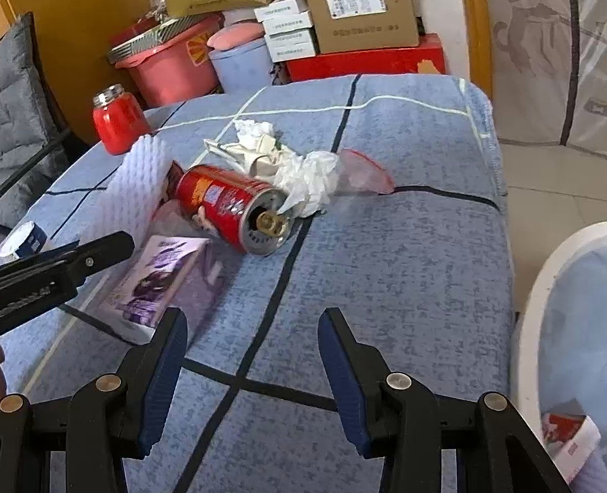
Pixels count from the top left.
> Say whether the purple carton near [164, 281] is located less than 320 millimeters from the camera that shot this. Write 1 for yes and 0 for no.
1
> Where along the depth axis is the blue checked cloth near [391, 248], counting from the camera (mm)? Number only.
214
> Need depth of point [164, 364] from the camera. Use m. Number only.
0.086
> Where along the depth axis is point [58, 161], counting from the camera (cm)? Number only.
54.3
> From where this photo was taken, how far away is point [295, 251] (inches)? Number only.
9.2
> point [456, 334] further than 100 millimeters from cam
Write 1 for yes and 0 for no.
1
